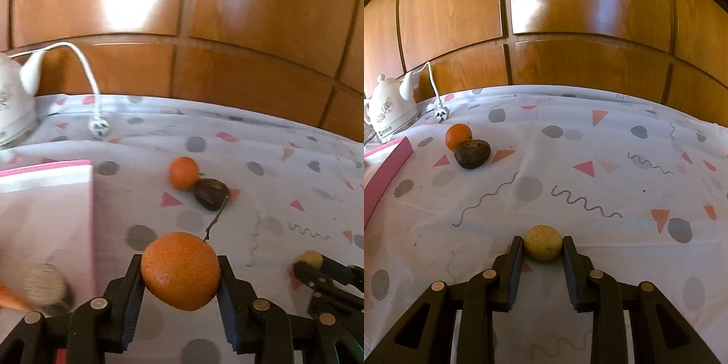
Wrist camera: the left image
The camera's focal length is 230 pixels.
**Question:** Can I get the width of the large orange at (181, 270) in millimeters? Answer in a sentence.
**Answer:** The estimated width of the large orange at (181, 270) is 39 millimetres.

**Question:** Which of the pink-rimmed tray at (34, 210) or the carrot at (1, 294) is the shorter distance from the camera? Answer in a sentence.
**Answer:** Measured from the camera, the closer of the pink-rimmed tray at (34, 210) and the carrot at (1, 294) is the carrot.

